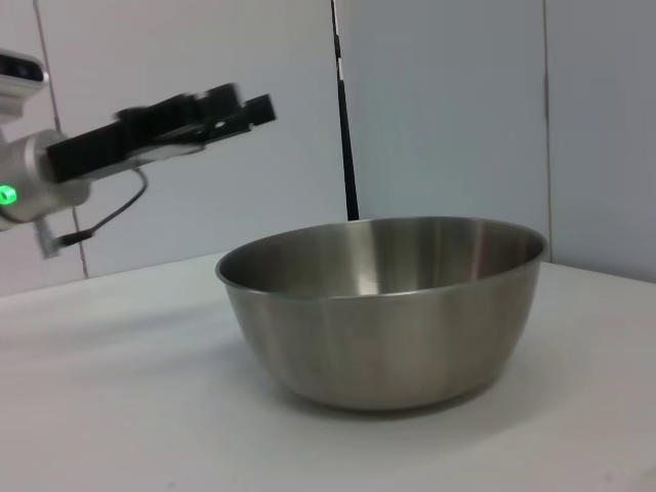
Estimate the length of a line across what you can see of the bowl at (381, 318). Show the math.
Real size ≈ 18.0 cm
Edges: (238, 322), (530, 307)
Size in the image = sqrt((530 - 238)^2 + (322 - 307)^2) = 292 px
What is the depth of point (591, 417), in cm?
36.4
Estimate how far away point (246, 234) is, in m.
0.927
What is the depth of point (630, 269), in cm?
61.3
